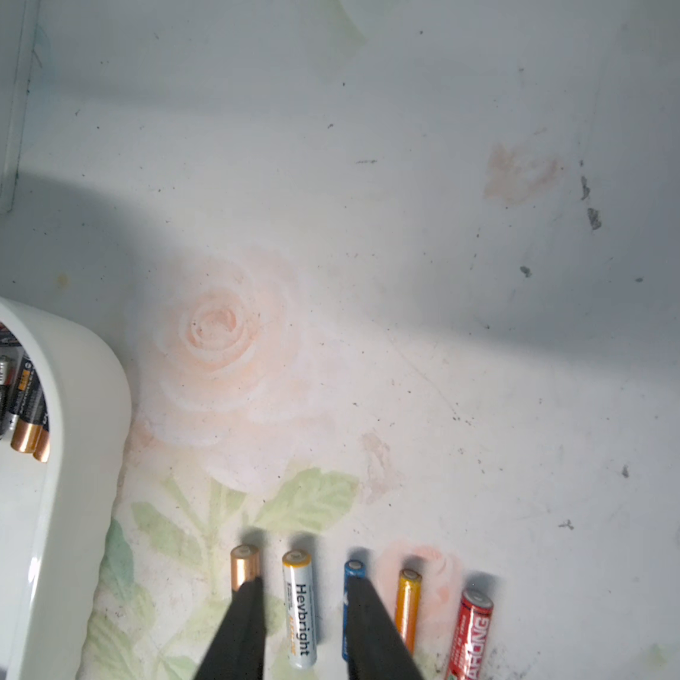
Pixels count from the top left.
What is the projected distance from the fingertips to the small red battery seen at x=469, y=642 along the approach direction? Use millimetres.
44 millimetres
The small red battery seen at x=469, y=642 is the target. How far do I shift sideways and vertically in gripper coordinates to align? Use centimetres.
7.7 centimetres to the right; 9.3 centimetres down
